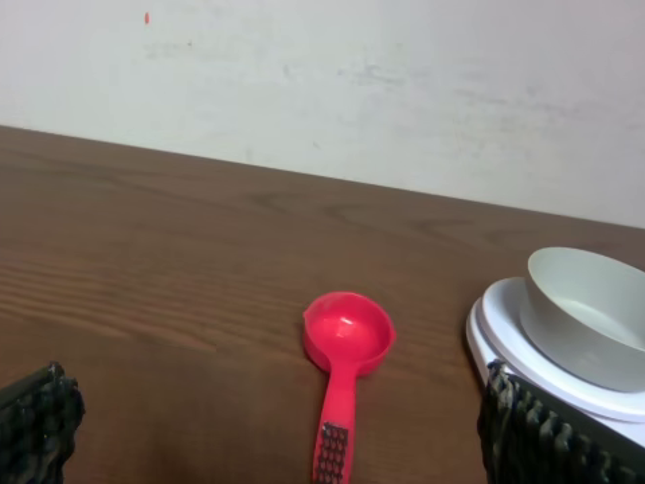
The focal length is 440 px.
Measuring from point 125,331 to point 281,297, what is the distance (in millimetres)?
129

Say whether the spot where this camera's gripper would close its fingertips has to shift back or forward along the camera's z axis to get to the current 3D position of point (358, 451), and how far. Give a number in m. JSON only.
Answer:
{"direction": "forward", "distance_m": 0.174}

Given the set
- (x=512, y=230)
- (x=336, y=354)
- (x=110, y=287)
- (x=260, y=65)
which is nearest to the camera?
(x=336, y=354)

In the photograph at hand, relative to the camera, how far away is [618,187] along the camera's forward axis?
0.643 meters

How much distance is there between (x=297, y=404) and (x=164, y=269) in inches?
6.80

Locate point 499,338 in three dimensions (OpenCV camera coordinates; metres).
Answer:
(0.129, 0.071, 0.333)

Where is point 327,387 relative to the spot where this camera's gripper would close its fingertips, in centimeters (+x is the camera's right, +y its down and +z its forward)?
(1.2, 6.0, 18.9)

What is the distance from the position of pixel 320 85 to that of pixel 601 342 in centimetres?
41.2

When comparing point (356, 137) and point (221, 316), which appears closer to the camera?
point (221, 316)

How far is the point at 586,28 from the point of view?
1.730 ft

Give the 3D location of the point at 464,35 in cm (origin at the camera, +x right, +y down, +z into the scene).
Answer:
(16.4, -24.1, 52.3)

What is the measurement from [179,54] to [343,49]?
203 mm

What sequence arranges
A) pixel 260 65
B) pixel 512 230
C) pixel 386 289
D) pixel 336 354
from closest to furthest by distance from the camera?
pixel 336 354 < pixel 386 289 < pixel 260 65 < pixel 512 230

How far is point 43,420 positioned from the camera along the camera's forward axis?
8.1 centimetres

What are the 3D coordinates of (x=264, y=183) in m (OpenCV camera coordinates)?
(-0.077, -0.076, 0.566)

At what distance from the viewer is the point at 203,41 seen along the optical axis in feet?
1.715

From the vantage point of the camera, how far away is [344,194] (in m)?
0.582

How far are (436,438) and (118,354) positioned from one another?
0.220 meters

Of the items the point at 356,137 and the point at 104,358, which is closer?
the point at 104,358

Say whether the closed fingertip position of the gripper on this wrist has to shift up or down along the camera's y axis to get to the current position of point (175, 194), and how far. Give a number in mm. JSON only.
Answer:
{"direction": "up", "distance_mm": 90}

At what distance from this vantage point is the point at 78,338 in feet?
0.963

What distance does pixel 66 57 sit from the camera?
20.89 inches

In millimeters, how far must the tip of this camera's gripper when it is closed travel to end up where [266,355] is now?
230

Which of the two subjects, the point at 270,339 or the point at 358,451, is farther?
the point at 270,339

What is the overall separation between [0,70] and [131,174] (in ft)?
0.781

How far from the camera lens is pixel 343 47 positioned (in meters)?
0.528

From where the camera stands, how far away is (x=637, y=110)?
0.586 m
